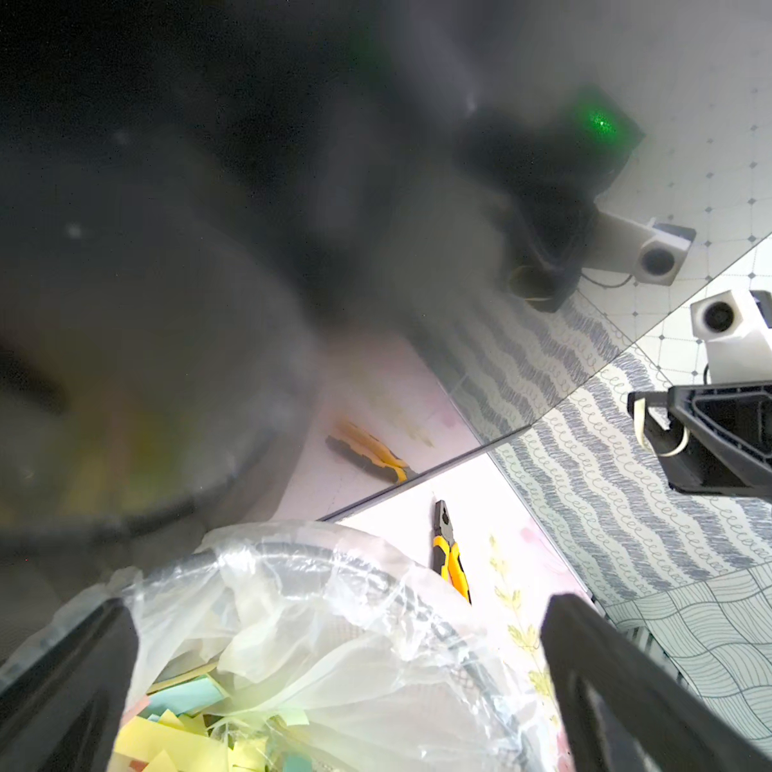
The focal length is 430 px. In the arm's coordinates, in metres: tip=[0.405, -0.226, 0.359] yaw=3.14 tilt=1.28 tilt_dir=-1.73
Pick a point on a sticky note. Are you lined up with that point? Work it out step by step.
Sticky note: pixel (145, 738)
Going straight down, the gripper lands at: (157, 743)
Offset right in the picture ≈ -0.007 m
Offset up in the picture ≈ 0.002 m
Picture right, in the arm's axes = (cos(yaw), sin(yaw)) = (cos(3.14), sin(3.14)) = (-1.000, 0.002)
Picture up, in the arm's axes = (-sin(yaw), cos(yaw)) = (-0.002, -1.000)
Move = offset right × picture right + offset up × picture up = -0.007 × (-1.000, 0.002) + 0.002 × (-0.002, -1.000) = (0.007, -0.002) m
Target = tip + move = (0.405, -0.226) + (0.007, -0.002) = (0.412, -0.228) m
Length of the move = √(0.007² + (-0.002)²) = 0.007 m
Lined up (within 0.02 m)? 0.007 < 0.02, so yes
